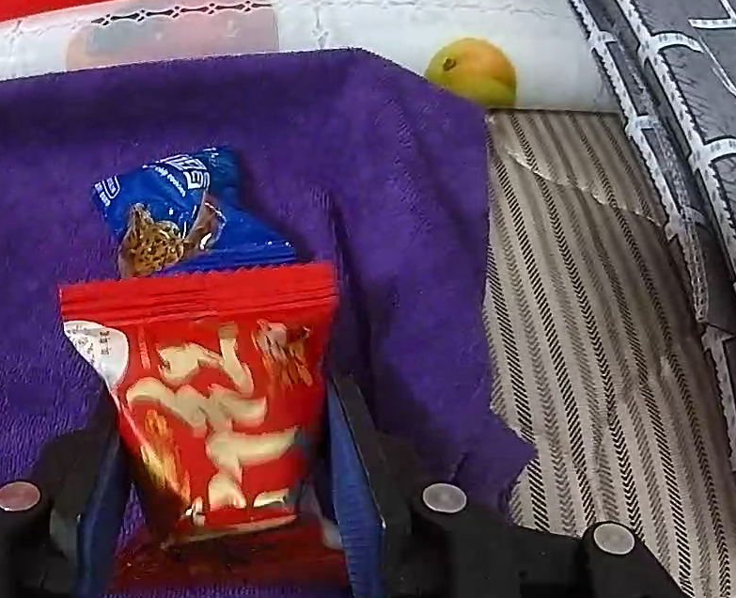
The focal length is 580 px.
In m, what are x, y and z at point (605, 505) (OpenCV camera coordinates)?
(0.073, 0.061, 0.154)

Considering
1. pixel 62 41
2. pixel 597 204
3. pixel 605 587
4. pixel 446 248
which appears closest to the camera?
pixel 605 587

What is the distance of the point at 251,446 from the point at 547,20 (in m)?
0.213

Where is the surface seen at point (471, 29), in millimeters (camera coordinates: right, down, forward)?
(46, -105, 212)

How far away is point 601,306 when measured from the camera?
0.630 feet

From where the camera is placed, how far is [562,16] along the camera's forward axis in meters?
0.221

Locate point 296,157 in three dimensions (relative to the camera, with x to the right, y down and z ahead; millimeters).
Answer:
(-24, -49, 196)

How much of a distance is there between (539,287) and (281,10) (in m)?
0.139

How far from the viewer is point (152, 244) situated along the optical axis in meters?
0.167

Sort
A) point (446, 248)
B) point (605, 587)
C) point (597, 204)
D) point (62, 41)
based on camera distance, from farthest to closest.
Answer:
1. point (597, 204)
2. point (62, 41)
3. point (446, 248)
4. point (605, 587)

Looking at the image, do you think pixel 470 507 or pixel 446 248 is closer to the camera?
pixel 470 507

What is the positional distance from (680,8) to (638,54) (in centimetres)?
3.4

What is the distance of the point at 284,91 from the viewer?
0.195 m

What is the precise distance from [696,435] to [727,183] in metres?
0.079

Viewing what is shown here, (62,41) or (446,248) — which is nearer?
(446,248)

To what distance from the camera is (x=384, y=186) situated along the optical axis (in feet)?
0.567

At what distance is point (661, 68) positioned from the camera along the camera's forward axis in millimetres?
169

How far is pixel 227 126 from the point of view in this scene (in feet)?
0.645

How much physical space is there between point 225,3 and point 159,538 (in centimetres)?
19.0

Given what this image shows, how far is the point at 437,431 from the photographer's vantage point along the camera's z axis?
12.4cm

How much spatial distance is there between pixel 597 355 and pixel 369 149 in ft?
0.331

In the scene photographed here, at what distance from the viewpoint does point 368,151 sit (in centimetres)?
18.3

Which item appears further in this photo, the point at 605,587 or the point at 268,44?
the point at 268,44
